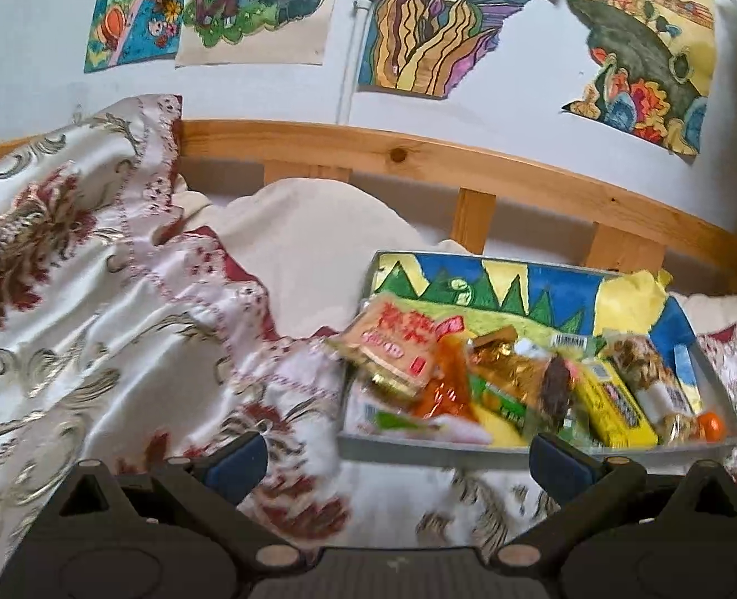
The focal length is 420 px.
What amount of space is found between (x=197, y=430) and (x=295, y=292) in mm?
199

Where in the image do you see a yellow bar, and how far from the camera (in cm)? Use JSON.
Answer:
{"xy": [618, 412], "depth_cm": 27.5}

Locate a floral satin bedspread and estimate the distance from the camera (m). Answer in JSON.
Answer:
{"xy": [91, 312], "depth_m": 0.311}

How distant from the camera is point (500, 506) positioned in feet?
0.789

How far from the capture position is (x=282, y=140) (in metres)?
0.509

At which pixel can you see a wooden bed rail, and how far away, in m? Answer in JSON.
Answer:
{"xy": [480, 173], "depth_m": 0.480}

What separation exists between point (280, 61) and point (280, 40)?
0.035m

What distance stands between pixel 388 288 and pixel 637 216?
346 mm

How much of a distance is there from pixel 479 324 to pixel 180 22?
651mm

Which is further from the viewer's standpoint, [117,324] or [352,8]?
[352,8]

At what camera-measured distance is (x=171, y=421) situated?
0.253 meters

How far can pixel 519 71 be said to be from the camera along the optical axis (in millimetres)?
480

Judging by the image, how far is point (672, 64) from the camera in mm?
411

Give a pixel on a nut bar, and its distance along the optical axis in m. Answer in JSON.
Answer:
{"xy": [652, 379], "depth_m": 0.291}

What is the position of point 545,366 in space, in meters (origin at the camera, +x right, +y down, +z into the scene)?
(0.148, 0.055, 0.320)

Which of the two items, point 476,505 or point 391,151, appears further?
point 391,151

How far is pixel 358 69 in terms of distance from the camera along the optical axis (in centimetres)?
51.6

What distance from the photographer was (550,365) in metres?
0.312

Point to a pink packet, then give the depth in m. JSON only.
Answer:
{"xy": [396, 340], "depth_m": 0.319}

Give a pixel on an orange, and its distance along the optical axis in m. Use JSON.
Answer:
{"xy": [710, 427], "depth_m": 0.247}

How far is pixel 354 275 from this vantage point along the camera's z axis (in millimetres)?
450

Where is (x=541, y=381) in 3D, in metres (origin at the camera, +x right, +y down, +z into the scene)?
(0.137, 0.064, 0.302)

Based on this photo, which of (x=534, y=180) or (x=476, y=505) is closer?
(x=476, y=505)
